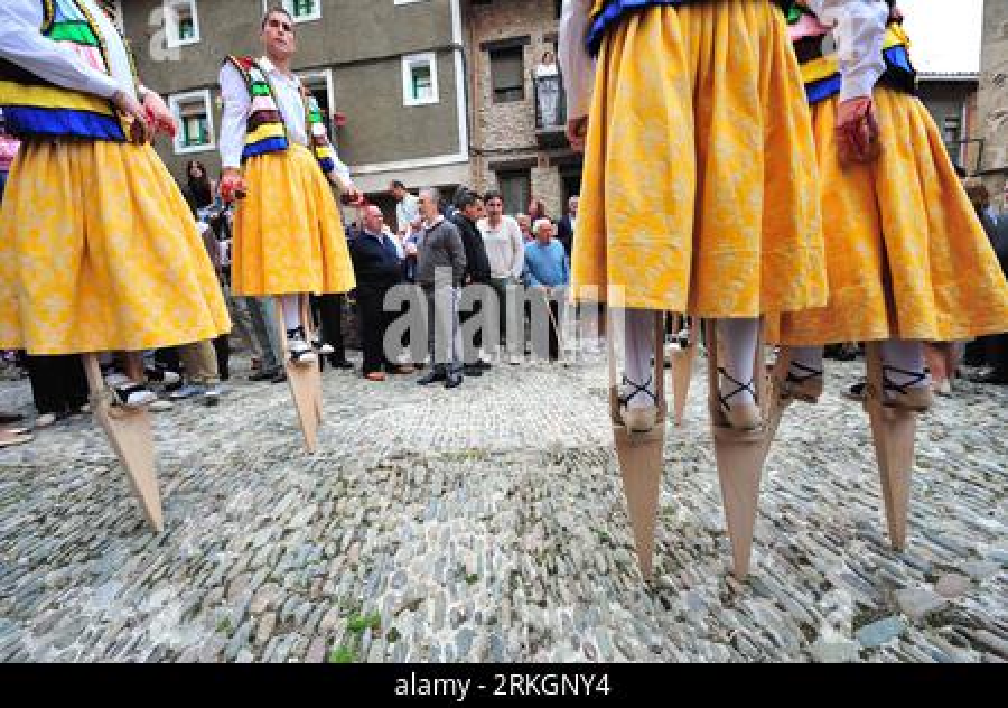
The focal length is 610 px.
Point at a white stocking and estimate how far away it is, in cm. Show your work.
Location: (641, 355)
Edge pixels: (639, 310), (641, 406)
Size in pixels = √((641 - 639)² + (406 - 310)²) = 96 px
True size ≈ 28.5 cm
Depth = focal length × true size / size in pixels = 610 × 28.5 / 96 = 181.1 cm
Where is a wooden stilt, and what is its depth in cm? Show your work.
Location: (641, 455)
Edge pixels: (646, 579), (655, 314)
Size in pixels = √((655 - 646)² + (579 - 314)²) = 265 px
True size ≈ 79.3 cm
Depth = focal length × true size / size in pixels = 610 × 79.3 / 265 = 182.5 cm
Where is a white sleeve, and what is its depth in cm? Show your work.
Location: (234, 117)
Edge pixels: (231, 66), (231, 166)
Size in pixels = 166 - 66 = 100 px
True size ≈ 47.7 cm
Depth = focal length × true size / size in pixels = 610 × 47.7 / 100 = 291.0 cm
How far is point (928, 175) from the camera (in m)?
1.895
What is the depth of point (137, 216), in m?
2.168
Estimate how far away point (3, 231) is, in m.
2.127
